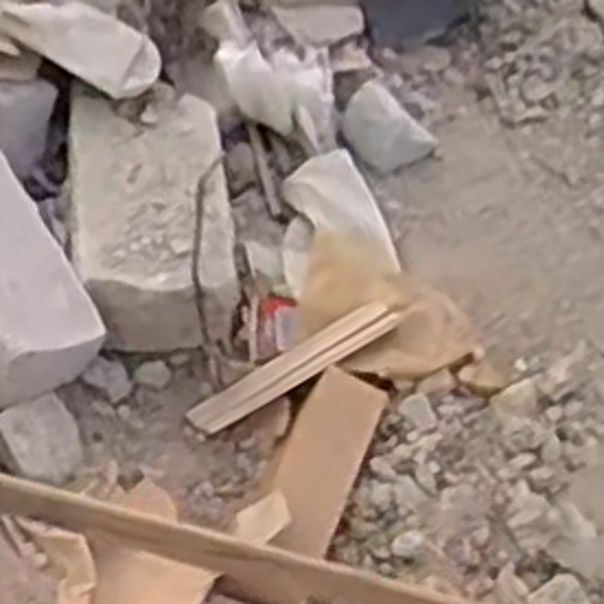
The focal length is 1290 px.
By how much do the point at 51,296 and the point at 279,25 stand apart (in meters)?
0.417

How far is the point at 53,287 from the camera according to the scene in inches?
35.44

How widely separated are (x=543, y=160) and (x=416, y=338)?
27.4 cm

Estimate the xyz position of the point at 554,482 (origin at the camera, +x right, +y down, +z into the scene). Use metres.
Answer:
(0.196, 0.141, 1.013)

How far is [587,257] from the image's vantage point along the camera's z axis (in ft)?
3.809

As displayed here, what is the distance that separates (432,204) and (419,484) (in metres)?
0.277

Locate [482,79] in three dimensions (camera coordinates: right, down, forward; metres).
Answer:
(0.171, -0.210, 1.288)

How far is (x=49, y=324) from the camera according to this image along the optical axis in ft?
2.920

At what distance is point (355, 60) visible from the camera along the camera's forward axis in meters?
1.229

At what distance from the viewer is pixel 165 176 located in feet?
3.241

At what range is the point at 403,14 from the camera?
1284 mm

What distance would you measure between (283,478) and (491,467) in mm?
169

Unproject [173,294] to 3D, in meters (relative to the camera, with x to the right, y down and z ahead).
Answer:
(-0.092, -0.005, 0.928)

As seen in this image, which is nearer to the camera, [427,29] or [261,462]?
[261,462]

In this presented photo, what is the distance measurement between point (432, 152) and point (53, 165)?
340 millimetres

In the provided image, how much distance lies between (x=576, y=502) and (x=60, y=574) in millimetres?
417

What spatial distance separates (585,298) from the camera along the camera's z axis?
1138mm

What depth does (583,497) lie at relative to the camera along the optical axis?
101.5 cm

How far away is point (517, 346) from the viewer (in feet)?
3.587
